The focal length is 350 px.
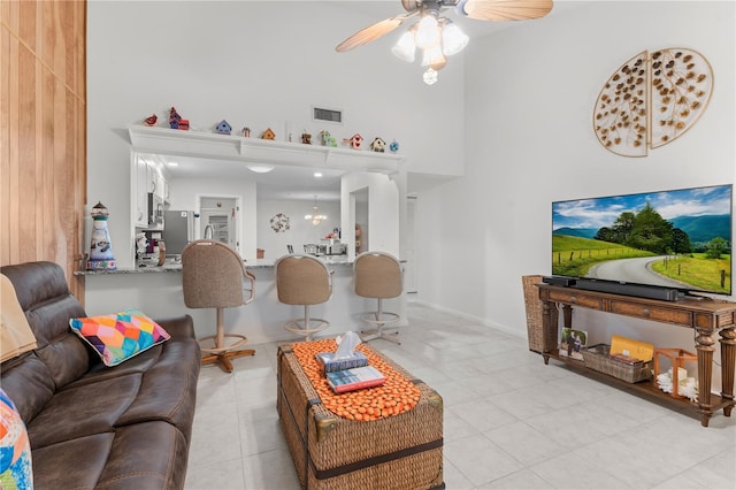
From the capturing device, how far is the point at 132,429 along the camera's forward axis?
1.26 meters

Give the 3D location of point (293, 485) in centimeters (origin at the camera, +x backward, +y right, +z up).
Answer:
(-159, -34, -109)

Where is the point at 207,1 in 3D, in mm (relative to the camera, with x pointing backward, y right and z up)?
(-3539, -1622, 2460)

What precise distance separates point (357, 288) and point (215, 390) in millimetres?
1598

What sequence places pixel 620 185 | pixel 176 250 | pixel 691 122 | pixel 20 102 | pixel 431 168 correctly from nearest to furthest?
pixel 20 102 < pixel 691 122 < pixel 620 185 < pixel 176 250 < pixel 431 168

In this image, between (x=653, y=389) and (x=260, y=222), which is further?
(x=260, y=222)

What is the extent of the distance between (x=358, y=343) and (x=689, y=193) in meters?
2.44

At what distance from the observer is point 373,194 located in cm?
446

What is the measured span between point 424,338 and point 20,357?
3.24 meters

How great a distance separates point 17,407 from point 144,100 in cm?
295

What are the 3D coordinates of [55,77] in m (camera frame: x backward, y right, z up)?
(-2.59, -2.31, 1.24)

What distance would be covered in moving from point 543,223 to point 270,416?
125 inches

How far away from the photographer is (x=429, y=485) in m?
1.49

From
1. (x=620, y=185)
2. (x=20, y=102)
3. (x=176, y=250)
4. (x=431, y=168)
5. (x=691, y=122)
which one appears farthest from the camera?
(x=431, y=168)

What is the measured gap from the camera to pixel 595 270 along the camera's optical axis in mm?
2859

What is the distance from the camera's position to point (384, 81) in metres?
4.32

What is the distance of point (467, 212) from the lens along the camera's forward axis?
4.71 meters

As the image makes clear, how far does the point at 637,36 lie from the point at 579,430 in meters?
3.10

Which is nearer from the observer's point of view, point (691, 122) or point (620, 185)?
point (691, 122)

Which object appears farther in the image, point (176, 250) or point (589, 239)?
point (176, 250)

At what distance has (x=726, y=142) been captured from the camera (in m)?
2.39

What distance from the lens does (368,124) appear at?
4242mm

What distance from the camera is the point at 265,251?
420 centimetres
